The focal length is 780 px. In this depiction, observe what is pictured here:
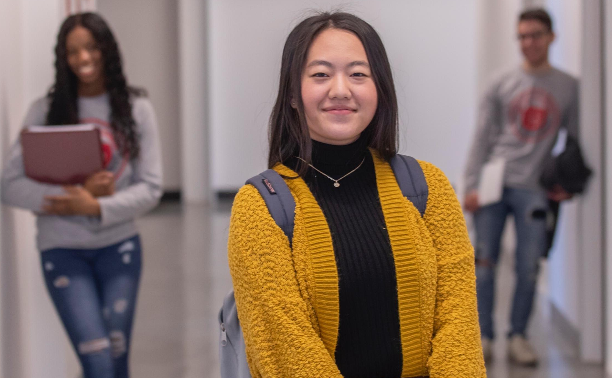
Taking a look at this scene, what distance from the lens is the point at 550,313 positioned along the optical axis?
5.28m

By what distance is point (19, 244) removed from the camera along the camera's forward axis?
3084 millimetres

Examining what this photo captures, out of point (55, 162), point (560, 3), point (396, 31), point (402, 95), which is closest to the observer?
point (402, 95)

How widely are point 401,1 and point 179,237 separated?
5.34 meters

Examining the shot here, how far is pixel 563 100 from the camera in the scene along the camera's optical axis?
4194mm

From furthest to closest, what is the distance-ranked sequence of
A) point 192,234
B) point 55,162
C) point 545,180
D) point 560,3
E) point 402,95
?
point 192,234, point 560,3, point 545,180, point 55,162, point 402,95

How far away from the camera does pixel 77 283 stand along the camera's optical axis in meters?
2.85

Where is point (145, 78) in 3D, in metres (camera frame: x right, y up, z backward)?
(-2.43, 1.68, -11.93)

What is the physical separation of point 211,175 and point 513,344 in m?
8.02

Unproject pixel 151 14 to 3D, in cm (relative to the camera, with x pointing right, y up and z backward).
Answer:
(-233, 263, -1182)

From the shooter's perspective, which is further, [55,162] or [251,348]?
[55,162]

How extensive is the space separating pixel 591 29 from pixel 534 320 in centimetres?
205

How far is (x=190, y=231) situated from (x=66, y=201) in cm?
629

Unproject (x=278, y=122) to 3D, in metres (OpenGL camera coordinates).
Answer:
(-0.06, 0.14, -1.66)

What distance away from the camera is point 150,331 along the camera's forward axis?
500cm

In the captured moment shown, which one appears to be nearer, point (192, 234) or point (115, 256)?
point (115, 256)

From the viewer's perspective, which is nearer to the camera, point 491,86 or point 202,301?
point 491,86

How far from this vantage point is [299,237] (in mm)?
1537

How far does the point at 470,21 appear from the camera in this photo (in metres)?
11.8

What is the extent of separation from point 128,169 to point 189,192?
874 centimetres

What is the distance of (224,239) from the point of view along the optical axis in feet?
26.2

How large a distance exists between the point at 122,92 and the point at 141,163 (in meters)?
0.29

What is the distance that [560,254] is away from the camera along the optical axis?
516 cm
